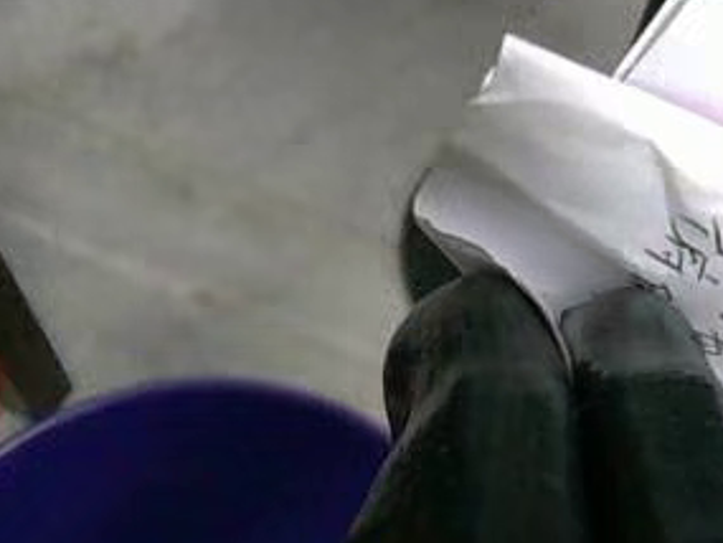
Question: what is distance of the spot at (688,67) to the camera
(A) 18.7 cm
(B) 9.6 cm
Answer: (B)

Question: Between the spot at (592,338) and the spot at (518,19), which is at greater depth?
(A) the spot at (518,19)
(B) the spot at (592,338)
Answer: (A)

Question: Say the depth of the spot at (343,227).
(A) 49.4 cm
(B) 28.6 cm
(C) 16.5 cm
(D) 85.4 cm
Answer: (D)

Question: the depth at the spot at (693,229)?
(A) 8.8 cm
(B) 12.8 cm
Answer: (A)

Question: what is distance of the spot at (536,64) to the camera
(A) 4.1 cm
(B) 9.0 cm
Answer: (B)

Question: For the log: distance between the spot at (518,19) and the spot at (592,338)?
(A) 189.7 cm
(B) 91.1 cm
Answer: (B)

